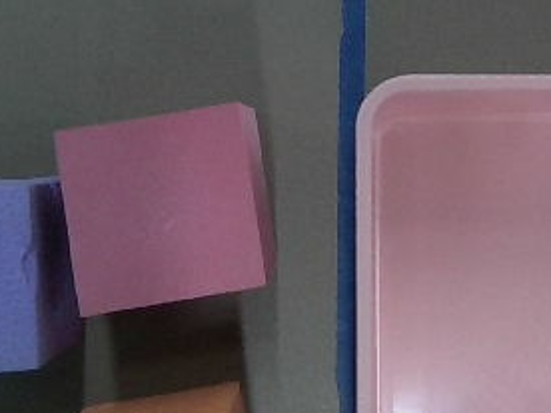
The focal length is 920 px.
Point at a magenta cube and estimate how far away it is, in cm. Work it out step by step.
Location: (162, 192)
Endpoints: (152, 118), (181, 299)
Size in pixels = sqrt((181 - 152)**2 + (299 - 118)**2) = 183 px
Actual size ~ 5.8 cm
Distance from the camera = focal length * actual size / size in pixels = 920 * 5.8 / 183 = 29.2 cm
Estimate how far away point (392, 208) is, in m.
0.351
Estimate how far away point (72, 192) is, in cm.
29.1
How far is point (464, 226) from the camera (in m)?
0.353
